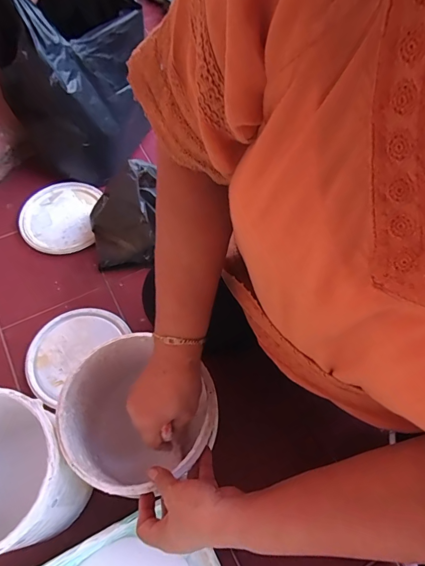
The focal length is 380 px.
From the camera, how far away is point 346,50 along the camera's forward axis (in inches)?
7.04

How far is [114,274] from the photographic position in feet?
2.402

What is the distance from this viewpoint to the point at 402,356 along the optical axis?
0.208m

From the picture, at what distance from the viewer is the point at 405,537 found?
256 millimetres

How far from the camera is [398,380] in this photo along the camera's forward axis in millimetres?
220

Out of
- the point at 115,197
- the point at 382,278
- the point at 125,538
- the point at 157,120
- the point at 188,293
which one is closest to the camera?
the point at 382,278

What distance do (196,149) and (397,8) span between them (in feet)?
0.614

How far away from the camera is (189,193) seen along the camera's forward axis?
14.20 inches

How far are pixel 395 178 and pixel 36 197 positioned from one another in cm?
78.4

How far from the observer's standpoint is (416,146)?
0.181m

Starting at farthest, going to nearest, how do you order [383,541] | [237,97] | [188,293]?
1. [188,293]
2. [383,541]
3. [237,97]

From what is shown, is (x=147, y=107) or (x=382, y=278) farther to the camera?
(x=147, y=107)

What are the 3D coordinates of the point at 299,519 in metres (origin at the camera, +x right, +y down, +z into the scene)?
(0.070, 0.190, 0.291)

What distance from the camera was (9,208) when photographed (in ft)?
2.687

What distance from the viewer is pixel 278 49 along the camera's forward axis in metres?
0.194

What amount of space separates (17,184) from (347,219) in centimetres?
83.3

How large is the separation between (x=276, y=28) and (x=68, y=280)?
643mm

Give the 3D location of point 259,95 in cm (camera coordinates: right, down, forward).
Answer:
(2.8, -10.9, 22.7)

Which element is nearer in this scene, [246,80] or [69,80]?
[246,80]

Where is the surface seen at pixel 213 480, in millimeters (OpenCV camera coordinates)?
(1, 217, 404)

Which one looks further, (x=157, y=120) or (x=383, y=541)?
(x=157, y=120)

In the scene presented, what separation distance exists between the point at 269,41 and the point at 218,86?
0.200 ft

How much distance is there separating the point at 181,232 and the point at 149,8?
1.117 m
